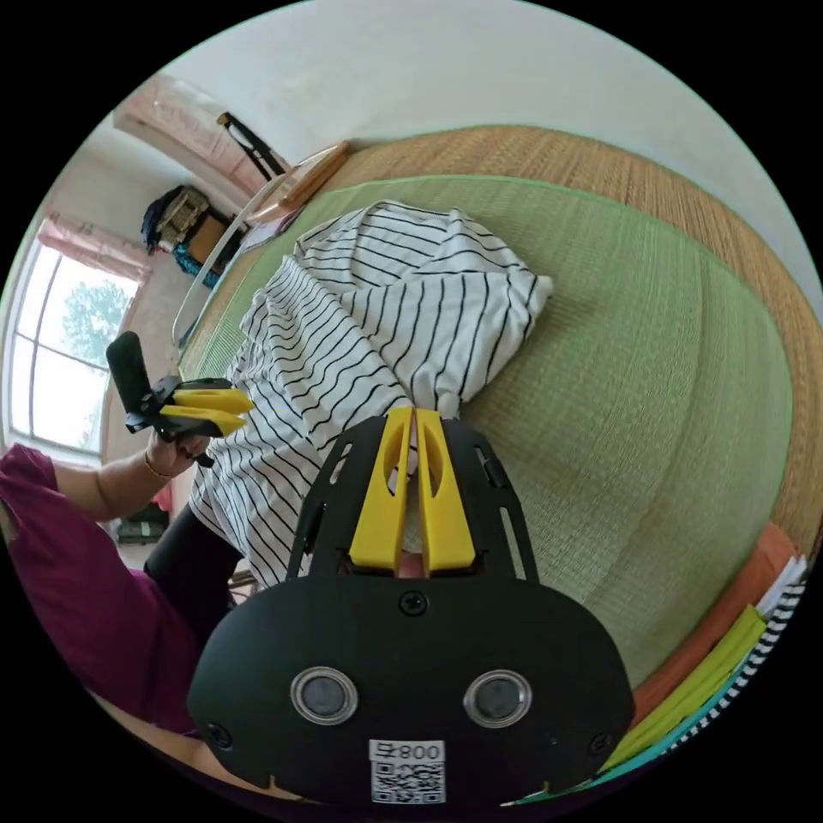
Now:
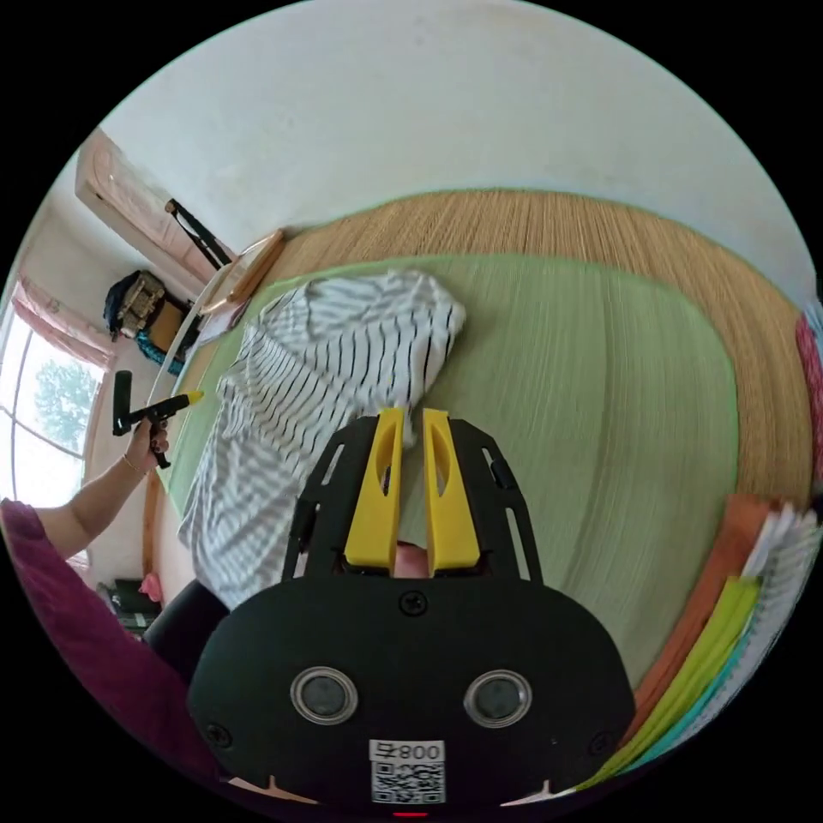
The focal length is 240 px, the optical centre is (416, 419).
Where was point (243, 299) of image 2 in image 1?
[296, 205]
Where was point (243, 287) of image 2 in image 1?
[298, 194]
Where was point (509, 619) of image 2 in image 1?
on the gripper
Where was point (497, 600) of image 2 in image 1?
on the gripper
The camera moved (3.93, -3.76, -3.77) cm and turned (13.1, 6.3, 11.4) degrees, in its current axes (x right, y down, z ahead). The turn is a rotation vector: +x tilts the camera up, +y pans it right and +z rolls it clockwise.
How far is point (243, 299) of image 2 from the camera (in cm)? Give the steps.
Same point in image 1: (296, 205)
Lens distortion: too large to triangulate
Depth ≈ 59.6 cm
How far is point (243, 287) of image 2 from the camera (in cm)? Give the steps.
Same point in image 1: (298, 194)
Lens distortion: too large to triangulate
Depth ≈ 58.4 cm
